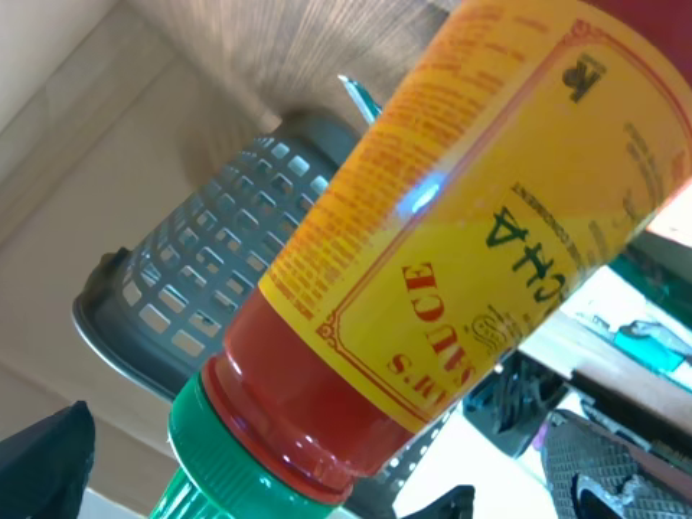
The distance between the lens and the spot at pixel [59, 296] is 792 mm.
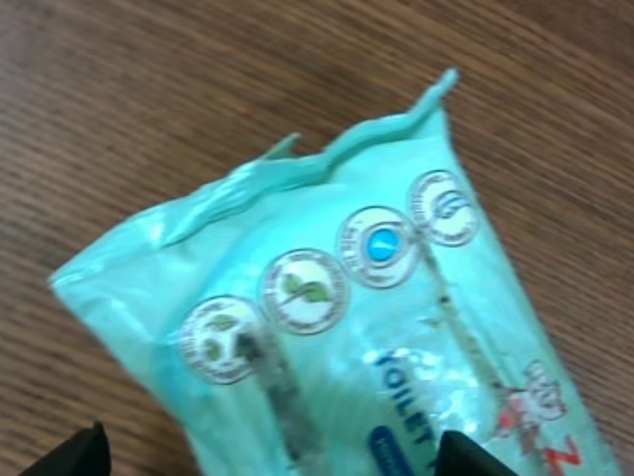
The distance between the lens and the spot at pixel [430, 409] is 98 mm.
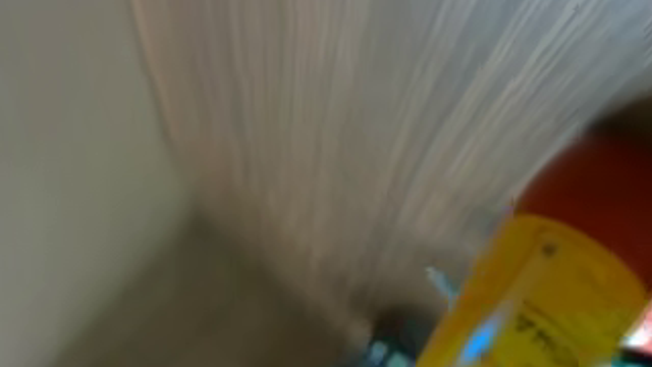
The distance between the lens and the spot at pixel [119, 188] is 699 mm.
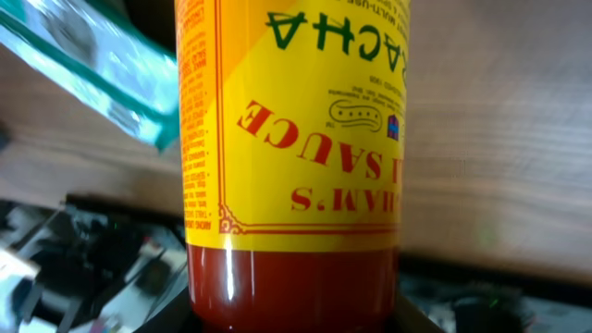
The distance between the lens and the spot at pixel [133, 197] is 447 mm.
